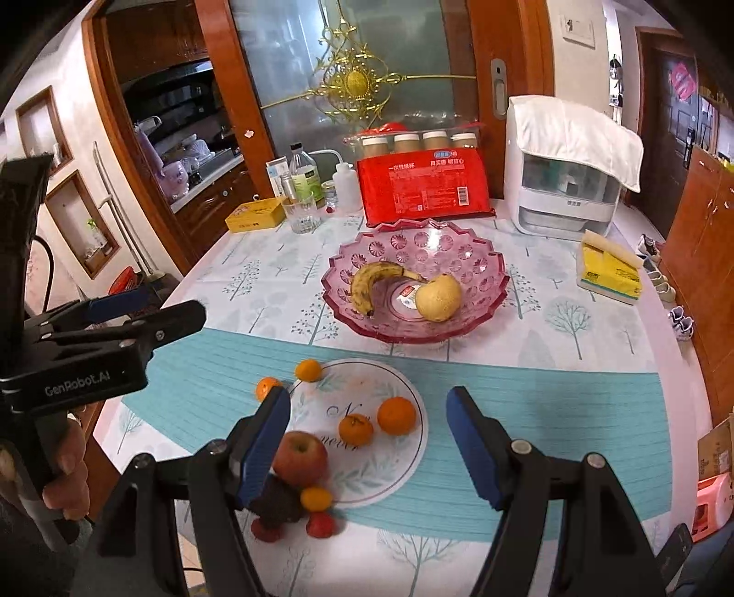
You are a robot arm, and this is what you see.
Prompt: how far apart the pear @ x=439, y=297 and the white plate @ x=363, y=475
Tell me briefly.
Response: Around 24.9 cm.

Prompt: Is the white plate or the pear the nearer one? Answer in a sentence.
Response: The white plate is closest.

Prompt: How much jaw opening does the pear require? Answer in a sentence.
Response: I'd estimate 7.0 cm.

